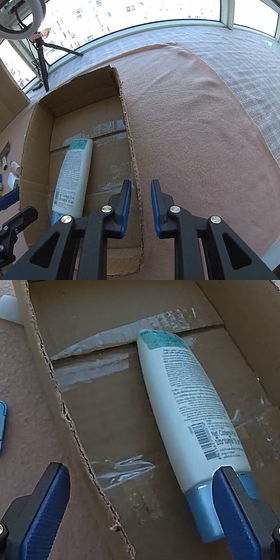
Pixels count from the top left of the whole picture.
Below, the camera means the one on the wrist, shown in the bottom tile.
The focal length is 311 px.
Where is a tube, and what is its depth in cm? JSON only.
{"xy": [190, 397], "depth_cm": 19.3}
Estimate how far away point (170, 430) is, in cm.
18.7
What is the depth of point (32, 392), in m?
0.199
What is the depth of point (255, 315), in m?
0.243
